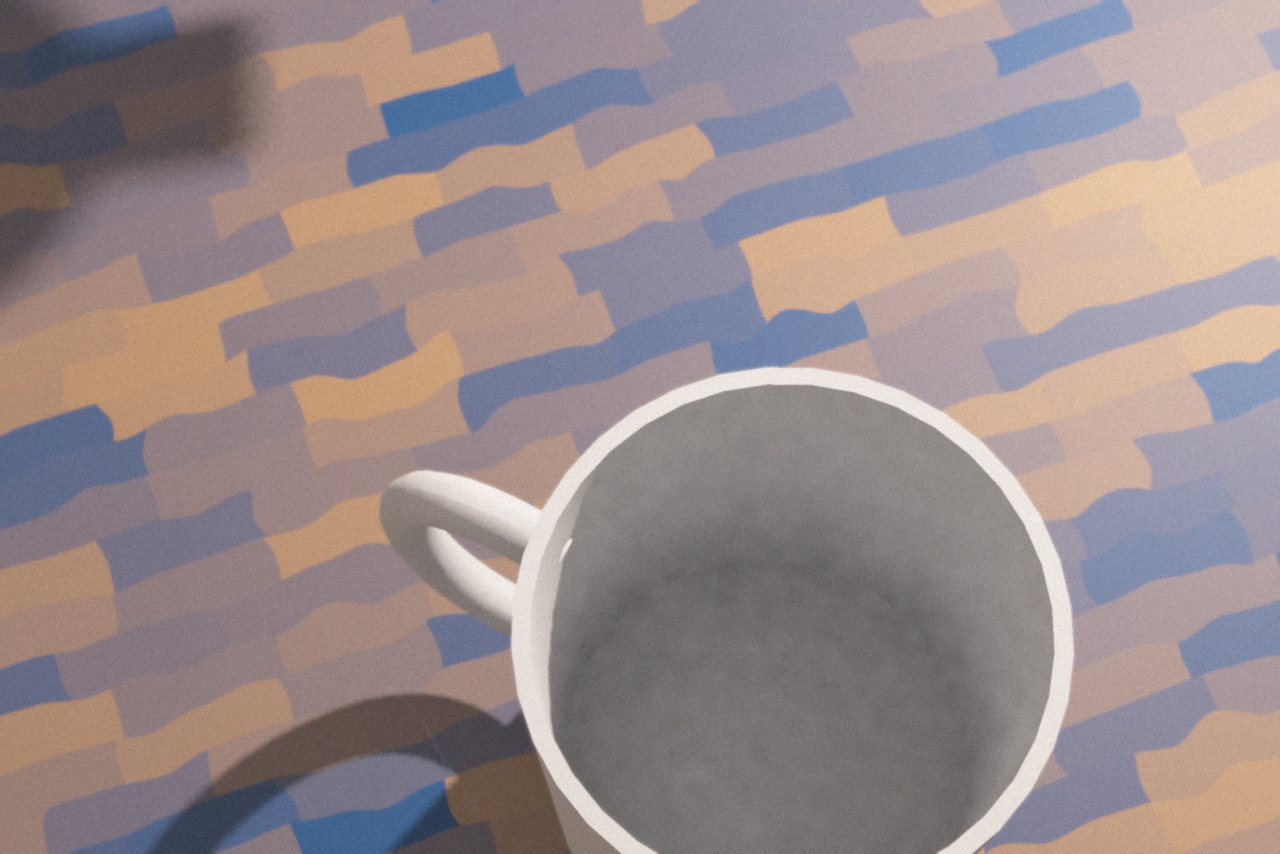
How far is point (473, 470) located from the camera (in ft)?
1.461

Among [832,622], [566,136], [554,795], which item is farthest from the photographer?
[566,136]

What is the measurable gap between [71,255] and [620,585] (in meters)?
0.157

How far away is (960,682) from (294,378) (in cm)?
16.2

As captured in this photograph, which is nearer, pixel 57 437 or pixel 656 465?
pixel 656 465

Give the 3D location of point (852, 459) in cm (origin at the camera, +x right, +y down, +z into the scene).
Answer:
(3.8, 0.6, 36.5)

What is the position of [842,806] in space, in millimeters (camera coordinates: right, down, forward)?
(42, 78, 414)

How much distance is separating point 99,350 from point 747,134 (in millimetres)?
157

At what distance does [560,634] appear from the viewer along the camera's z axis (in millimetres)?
375

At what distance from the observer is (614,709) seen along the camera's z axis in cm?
42.2

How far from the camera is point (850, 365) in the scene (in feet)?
1.484

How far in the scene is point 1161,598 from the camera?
432 mm

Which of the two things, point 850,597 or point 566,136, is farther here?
point 566,136

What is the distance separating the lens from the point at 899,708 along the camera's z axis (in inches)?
16.57

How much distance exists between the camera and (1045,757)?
1.031 ft

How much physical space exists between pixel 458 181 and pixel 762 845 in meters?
0.168

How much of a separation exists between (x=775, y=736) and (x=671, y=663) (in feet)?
0.087

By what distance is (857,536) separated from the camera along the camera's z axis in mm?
404

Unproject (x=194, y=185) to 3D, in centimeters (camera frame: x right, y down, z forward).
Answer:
(-10.4, -5.6, 47.1)

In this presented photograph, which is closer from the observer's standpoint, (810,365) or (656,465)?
(656,465)

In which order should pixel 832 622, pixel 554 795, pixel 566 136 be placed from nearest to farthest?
pixel 554 795 → pixel 832 622 → pixel 566 136

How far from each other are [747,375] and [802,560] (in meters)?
0.101

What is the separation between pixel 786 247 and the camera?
463mm
